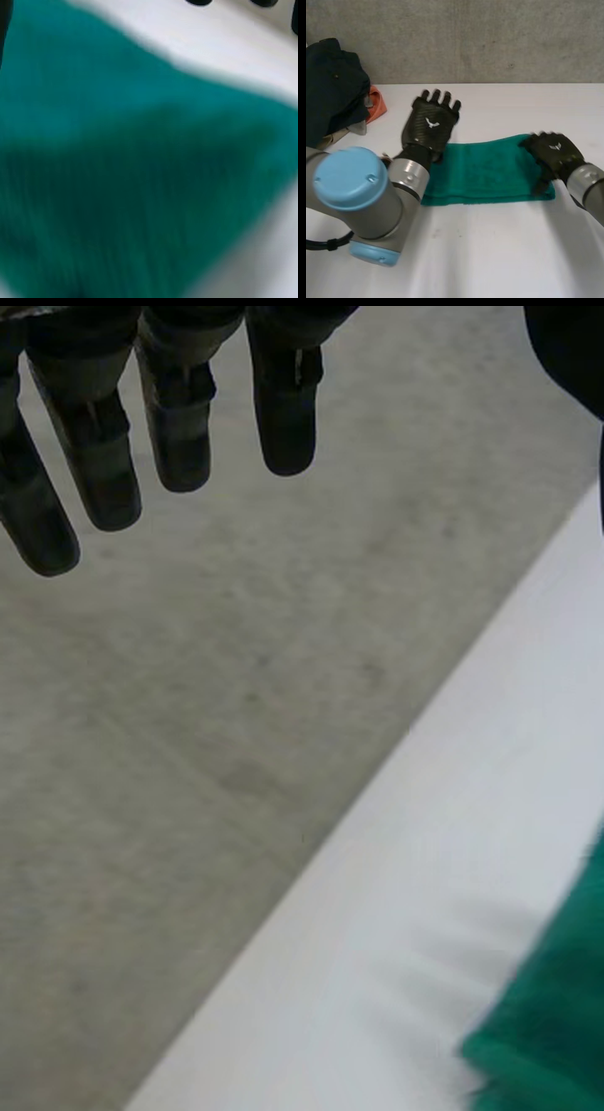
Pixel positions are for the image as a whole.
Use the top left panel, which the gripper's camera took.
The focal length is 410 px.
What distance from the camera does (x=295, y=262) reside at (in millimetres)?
195

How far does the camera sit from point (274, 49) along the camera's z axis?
0.532 meters

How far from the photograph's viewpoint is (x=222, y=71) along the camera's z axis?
0.375 meters

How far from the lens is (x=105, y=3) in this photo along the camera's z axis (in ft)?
1.334

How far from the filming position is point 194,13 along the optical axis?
51.7cm

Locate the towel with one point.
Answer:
(126, 195)

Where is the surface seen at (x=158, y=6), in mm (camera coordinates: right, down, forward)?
(12, -165, 478)

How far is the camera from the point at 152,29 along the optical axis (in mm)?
398

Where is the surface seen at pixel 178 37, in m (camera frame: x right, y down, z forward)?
(0.030, -0.112, 0.411)

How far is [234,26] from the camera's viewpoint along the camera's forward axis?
549 mm

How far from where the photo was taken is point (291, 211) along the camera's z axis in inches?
8.91
